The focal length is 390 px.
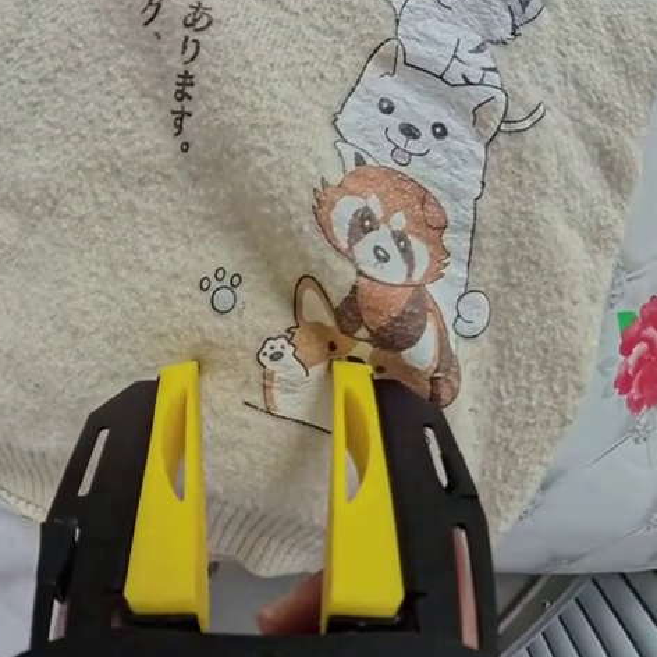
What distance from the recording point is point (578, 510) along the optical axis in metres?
0.25

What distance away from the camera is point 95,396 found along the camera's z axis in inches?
6.48

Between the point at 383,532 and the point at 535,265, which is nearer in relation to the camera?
the point at 383,532

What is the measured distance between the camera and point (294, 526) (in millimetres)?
206

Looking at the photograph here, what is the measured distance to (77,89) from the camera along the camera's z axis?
0.446 ft

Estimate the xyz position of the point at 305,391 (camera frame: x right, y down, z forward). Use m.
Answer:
(-0.010, 0.029, 0.180)

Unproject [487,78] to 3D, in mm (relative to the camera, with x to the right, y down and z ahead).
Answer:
(81, -120, 163)

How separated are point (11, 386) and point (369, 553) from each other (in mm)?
195

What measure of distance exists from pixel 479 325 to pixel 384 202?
7.7 centimetres

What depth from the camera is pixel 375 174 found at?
0.16m

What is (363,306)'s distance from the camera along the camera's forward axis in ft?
0.55

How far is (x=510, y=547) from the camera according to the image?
0.27 metres

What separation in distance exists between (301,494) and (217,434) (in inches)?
2.25

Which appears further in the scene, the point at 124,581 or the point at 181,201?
the point at 181,201

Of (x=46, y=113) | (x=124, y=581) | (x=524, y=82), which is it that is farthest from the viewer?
(x=524, y=82)

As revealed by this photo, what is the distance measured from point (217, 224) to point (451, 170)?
4.29 inches

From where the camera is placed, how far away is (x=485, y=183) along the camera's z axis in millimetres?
175

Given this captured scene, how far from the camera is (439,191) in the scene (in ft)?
0.57

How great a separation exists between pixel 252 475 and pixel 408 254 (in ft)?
0.44

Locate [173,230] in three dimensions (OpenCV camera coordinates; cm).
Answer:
(-6.6, -4.4, 15.9)

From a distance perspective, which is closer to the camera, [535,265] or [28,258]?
[28,258]

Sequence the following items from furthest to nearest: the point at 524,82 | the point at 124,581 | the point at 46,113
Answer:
the point at 524,82 > the point at 46,113 > the point at 124,581

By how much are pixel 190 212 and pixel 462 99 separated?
13.7cm
